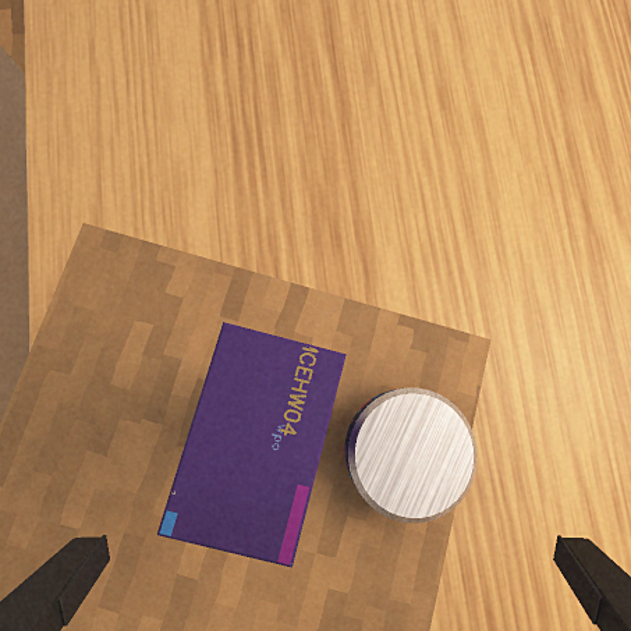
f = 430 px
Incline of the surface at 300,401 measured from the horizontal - 0°
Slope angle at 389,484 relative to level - 0°
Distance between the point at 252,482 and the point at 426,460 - 18.1 cm
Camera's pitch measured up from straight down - 12°
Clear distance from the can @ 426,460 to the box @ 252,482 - 2.4 cm
